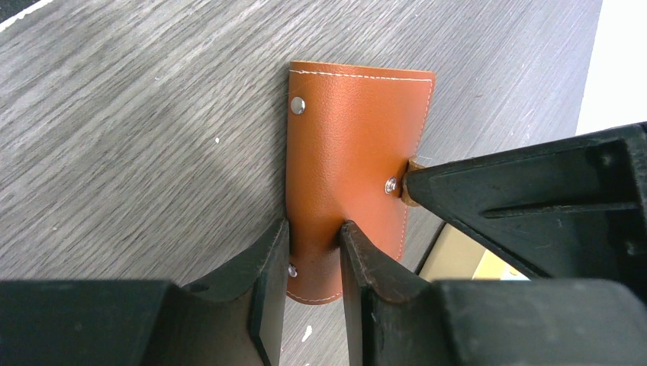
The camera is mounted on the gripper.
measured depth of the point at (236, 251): 14.4 centimetres
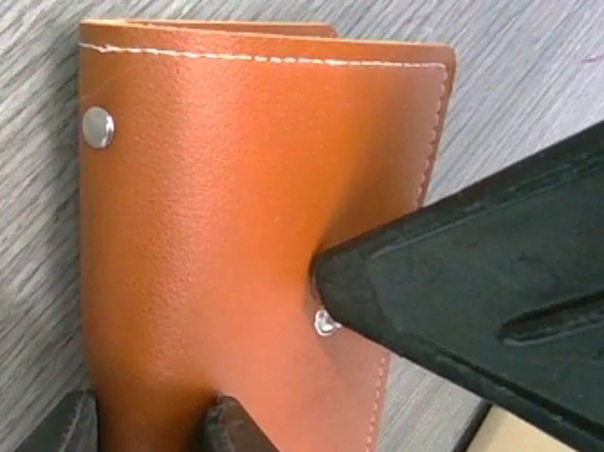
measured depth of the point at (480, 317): 13.2 centimetres
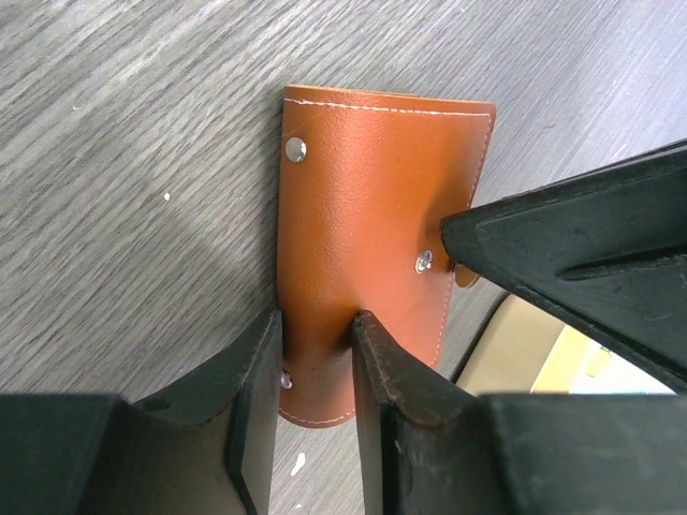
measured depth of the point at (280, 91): 13.0 centimetres
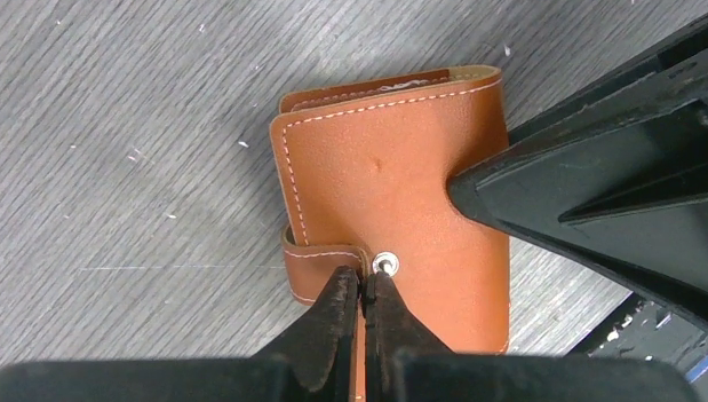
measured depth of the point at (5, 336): 16.9 centimetres
